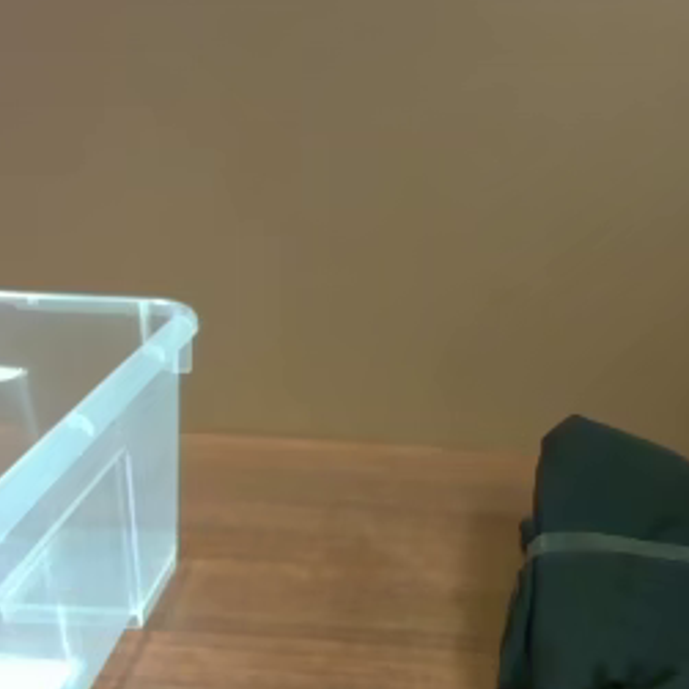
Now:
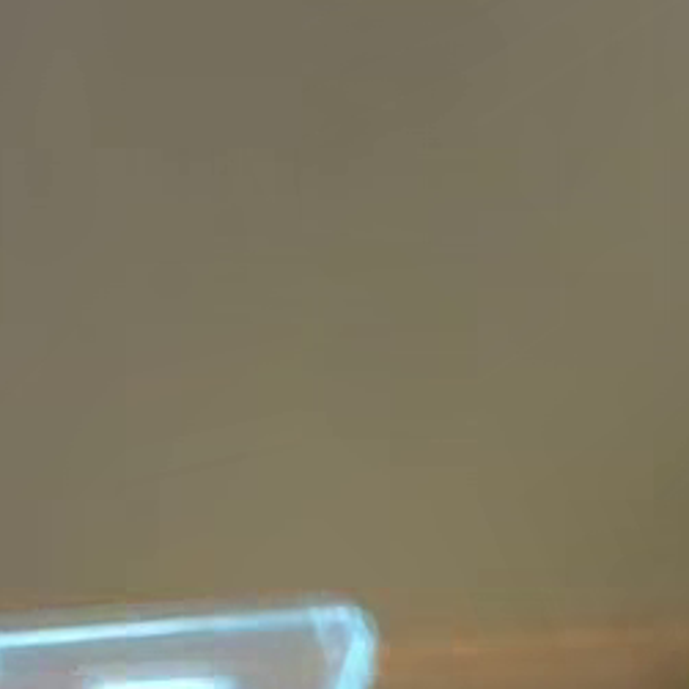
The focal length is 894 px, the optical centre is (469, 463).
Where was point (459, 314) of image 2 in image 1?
[344, 64]
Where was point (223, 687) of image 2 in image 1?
[14, 373]
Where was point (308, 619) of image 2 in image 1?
[131, 302]
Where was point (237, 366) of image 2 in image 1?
[96, 75]
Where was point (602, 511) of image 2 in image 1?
[452, 318]
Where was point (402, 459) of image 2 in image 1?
[256, 220]
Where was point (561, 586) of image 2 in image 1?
[397, 396]
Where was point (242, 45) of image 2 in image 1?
out of view
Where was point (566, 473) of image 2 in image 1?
[423, 268]
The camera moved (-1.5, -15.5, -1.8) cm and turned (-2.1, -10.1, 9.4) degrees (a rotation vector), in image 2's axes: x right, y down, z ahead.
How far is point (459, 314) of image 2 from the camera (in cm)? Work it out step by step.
Same point in image 1: (344, 64)
Lens distortion: small
Without the rotation = (344, 64) rotated by (2.1, 10.1, -9.4) degrees = (435, 44)
Disparity in y = 44 - 314 = -270 px
Pixels from centre = 44 - 463 = -419 px
Depth = (focal length * move down - pixels from centre * move ahead) / disparity = (894 * (-15.5) - (-419) * (-1.8)) / (-270) = (-13857 - 754.2) / (-270) = -14611.2 / (-270) = 54.1 cm
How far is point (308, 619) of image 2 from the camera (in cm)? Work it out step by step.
Same point in image 1: (131, 302)
Lens distortion: small
Without the rotation = (131, 302) rotated by (2.1, 10.1, -9.4) degrees = (277, 320)
Disparity in y = 320 - 619 = -299 px
Pixels from centre = 320 - 463 = -143 px
Depth = (focal length * move down - pixels from centre * move ahead) / disparity = (894 * (-15.5) - (-143) * (-1.8)) / (-299) = (-13857 - 257.4) / (-299) = -14114.4 / (-299) = 47.2 cm
